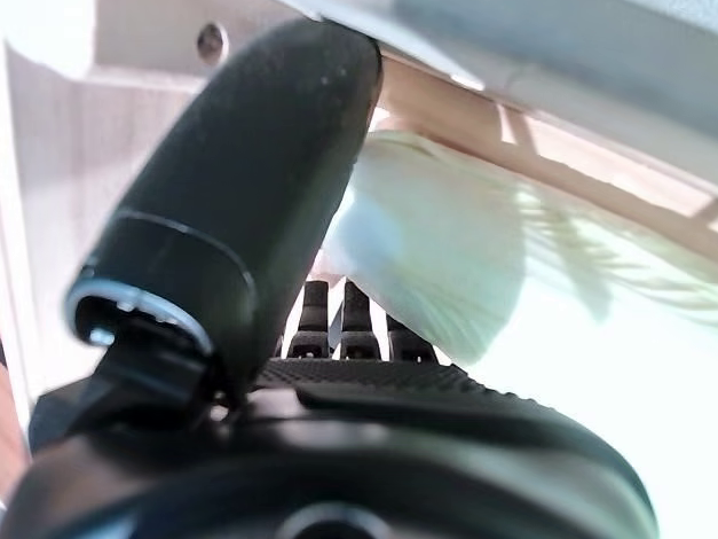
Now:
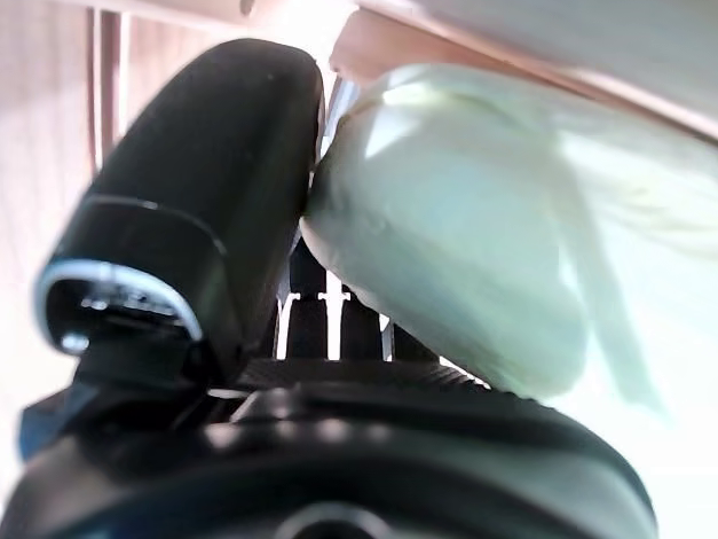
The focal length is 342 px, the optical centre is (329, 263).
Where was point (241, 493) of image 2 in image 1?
on the gripper
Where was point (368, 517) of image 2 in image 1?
moved
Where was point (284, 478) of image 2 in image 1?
on the gripper
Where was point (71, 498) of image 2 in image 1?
on the gripper
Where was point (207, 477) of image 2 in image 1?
on the gripper
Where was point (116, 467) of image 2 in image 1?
on the gripper
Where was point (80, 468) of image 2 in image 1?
on the gripper
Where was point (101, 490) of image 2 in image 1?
on the gripper
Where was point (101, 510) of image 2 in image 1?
on the gripper
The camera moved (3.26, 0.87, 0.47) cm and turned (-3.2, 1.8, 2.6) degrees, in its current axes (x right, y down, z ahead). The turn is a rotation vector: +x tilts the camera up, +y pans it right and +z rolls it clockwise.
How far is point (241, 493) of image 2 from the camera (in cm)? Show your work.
Same point in image 1: it moves with the camera, so can't triangulate
Depth by eye: about 4.2 cm
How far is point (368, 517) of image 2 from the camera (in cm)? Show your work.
Same point in image 1: it moved, so can't triangulate
Depth by eye: about 4.2 cm
